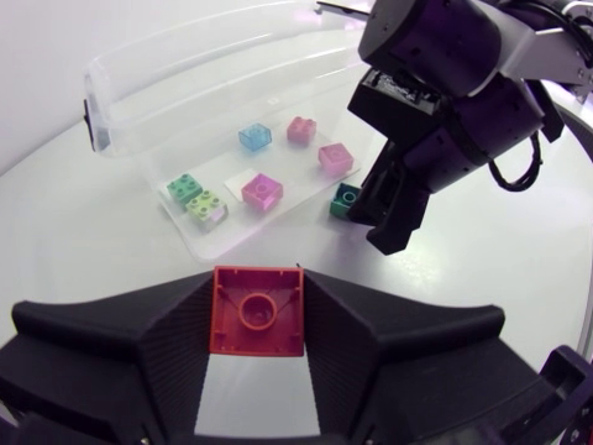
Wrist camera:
Input: Please estimate how far the blue brick @ column 253, row 136 lies from pixel column 83, row 47.
Options: 0.49 m | 0.83 m
Output: 0.49 m
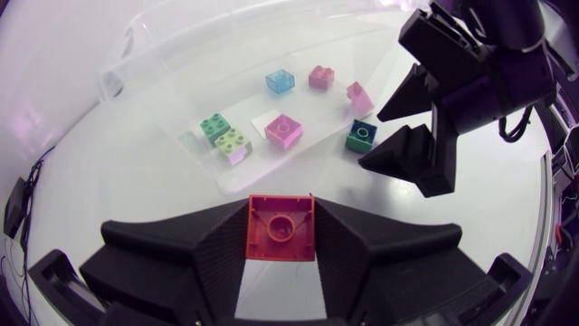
Input: Please estimate how far pixel column 228, row 189 lies from the red duplo brick @ column 281, row 229.
Options: 0.24 m | 0.13 m | 0.45 m
Output: 0.13 m
